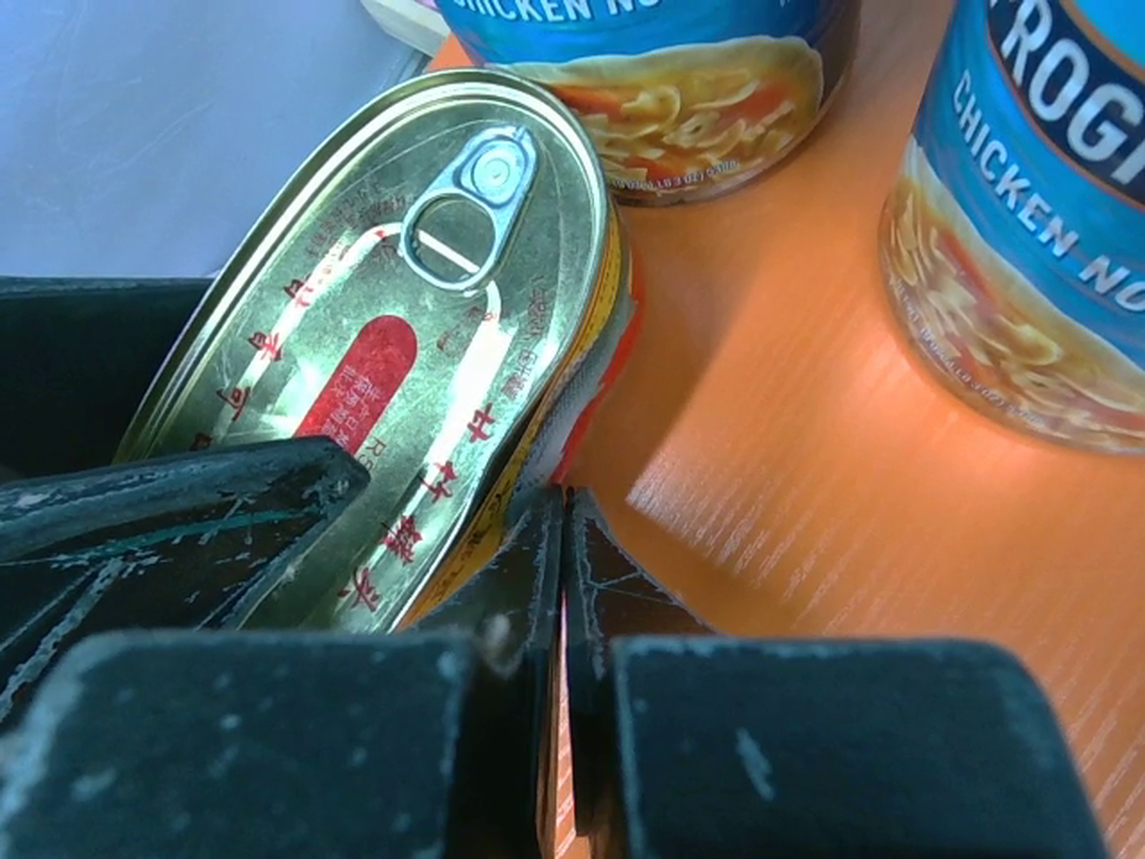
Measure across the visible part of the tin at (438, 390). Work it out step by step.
Actual size ≈ 7.6 cm
Endpoints: (246, 240), (549, 476)
Size in pixels = sqrt((549 - 246)^2 + (476 - 240)^2) = 384 px
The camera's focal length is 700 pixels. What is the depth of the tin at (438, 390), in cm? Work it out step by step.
Distance = focal length * actual size / size in pixels = 700 * 7.6 / 384 = 13.9 cm
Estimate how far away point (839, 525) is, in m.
0.143
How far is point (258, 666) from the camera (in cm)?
3.3
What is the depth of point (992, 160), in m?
0.082
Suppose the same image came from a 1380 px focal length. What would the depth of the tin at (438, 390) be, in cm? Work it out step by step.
Distance = focal length * actual size / size in pixels = 1380 * 7.6 / 384 = 27.3 cm
